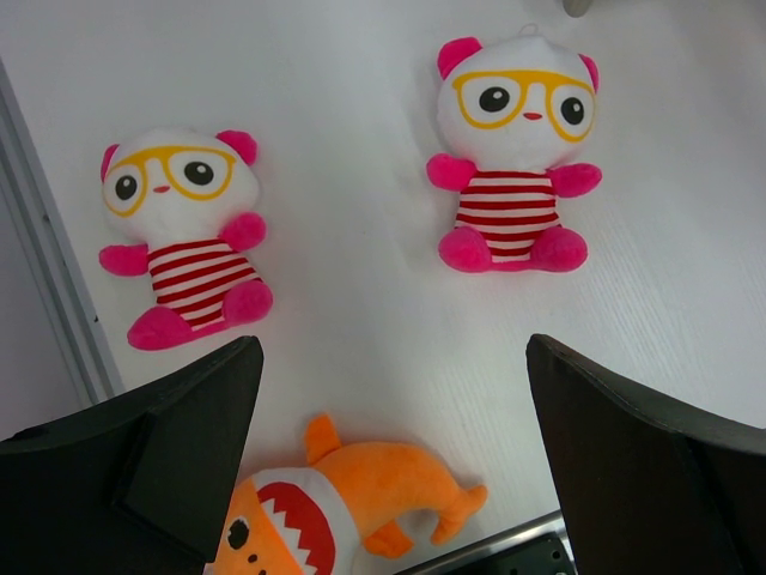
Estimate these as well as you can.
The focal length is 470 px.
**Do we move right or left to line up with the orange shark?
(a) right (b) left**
b

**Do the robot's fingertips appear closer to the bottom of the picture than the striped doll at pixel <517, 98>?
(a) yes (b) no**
a

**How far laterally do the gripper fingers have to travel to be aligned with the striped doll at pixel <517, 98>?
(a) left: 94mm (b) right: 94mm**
b

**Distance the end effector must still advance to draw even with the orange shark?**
7mm

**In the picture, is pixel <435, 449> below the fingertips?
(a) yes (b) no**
a

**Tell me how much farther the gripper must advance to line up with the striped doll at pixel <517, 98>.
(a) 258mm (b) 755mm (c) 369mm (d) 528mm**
a

